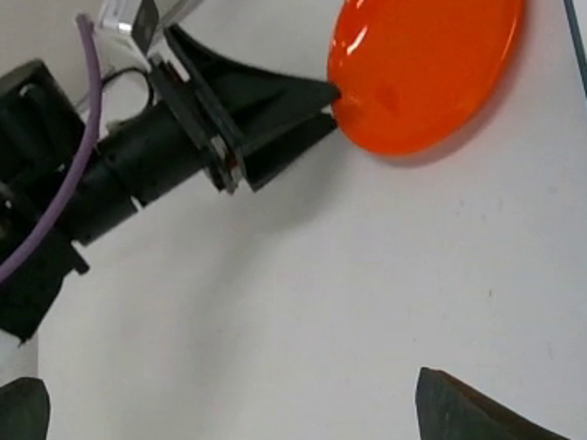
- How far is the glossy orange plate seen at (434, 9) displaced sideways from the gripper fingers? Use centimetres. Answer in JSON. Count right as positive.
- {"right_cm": 12.1}
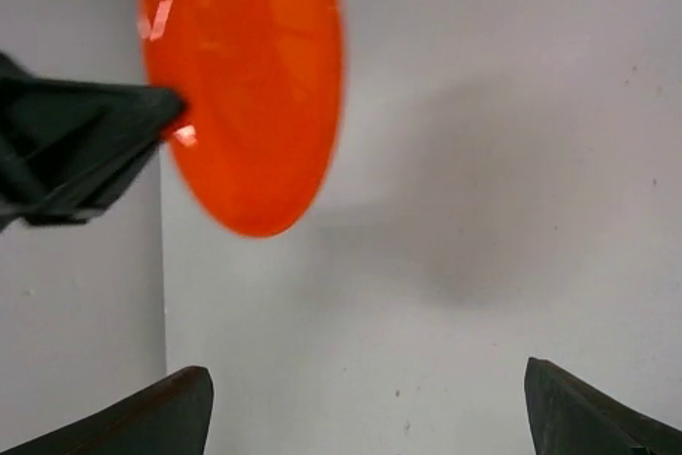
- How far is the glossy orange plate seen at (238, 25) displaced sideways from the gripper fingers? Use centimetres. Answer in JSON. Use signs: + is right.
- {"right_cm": -6.0}
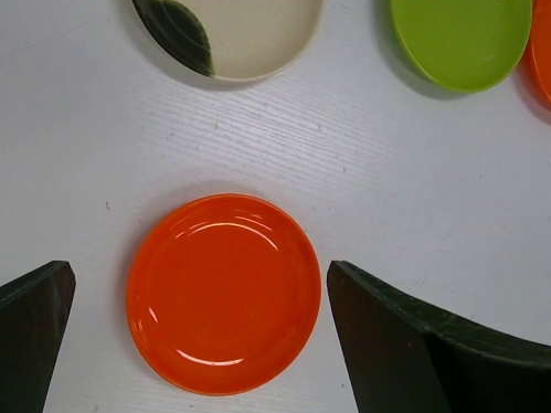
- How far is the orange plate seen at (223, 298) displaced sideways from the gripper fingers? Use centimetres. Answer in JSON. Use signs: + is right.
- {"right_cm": 1.2}
